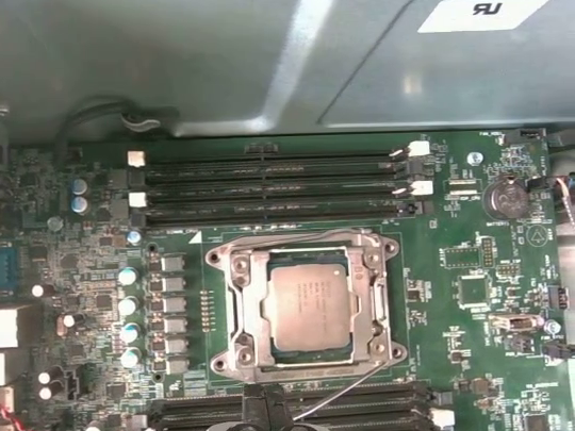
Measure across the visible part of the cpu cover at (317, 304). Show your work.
Actual size ≈ 8.3 cm
Edges: (227, 311), (388, 300)
Size in the image = sqrt((388 - 227)^2 + (311 - 300)^2) = 161 px
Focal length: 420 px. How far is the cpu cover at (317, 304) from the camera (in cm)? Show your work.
Distance = focal length * actual size / size in the image = 420 * 8.3 / 161 = 21.7 cm
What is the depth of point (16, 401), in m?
0.200
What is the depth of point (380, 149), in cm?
22.6
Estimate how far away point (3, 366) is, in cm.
18.6
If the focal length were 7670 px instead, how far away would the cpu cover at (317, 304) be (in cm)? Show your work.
Distance = focal length * actual size / size in the image = 7670 * 8.3 / 161 = 395.4 cm
